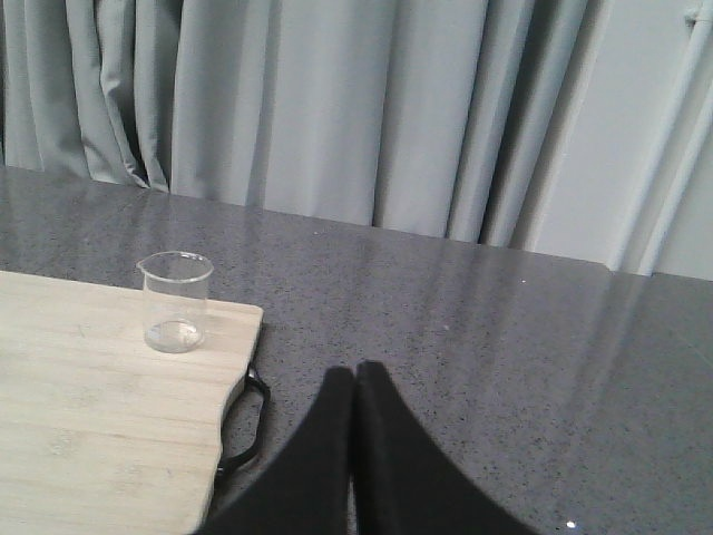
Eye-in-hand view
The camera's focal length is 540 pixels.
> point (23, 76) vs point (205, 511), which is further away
Point (23, 76).
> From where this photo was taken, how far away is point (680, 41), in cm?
Approx. 69.9 centimetres.
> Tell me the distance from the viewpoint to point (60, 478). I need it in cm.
Approx. 28.3 centimetres.
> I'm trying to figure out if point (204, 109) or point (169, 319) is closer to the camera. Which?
Point (169, 319).
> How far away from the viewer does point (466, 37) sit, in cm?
Approx. 70.0 centimetres.
